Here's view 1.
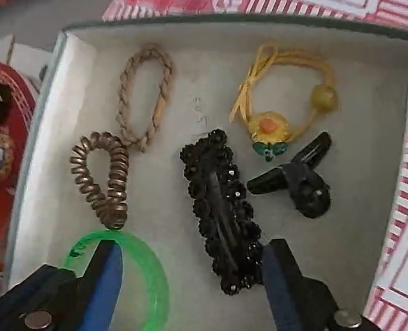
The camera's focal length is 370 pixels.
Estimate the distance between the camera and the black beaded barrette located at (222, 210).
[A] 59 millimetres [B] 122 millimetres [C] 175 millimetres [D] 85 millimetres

C

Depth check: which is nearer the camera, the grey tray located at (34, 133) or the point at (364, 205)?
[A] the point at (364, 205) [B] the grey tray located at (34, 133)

A

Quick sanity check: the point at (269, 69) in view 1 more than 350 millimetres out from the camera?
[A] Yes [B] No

B

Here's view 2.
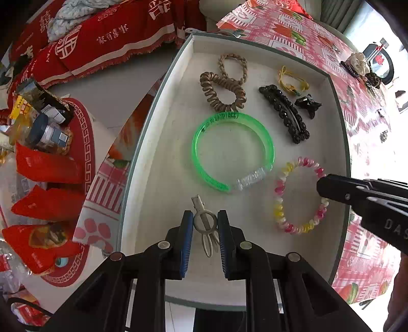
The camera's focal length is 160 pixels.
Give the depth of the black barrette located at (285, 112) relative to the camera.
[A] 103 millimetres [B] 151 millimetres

B

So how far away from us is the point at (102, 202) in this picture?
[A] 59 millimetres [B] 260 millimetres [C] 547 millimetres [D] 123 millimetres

D

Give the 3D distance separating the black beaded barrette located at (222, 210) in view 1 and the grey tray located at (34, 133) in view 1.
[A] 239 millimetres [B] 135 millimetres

B

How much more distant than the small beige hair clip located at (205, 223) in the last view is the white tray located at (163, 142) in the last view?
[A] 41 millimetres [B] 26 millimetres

B

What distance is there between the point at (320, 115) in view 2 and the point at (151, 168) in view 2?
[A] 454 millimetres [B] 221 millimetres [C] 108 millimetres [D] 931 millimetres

B

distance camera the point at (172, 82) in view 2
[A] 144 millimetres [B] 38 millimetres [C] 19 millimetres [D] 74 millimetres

A

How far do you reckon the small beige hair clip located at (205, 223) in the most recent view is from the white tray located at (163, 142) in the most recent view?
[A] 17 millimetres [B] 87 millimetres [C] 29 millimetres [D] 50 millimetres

B

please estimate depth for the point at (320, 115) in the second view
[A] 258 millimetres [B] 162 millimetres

B

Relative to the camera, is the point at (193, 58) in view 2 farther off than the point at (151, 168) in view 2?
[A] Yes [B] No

A

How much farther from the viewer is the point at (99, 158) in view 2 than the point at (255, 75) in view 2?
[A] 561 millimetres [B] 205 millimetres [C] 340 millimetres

B

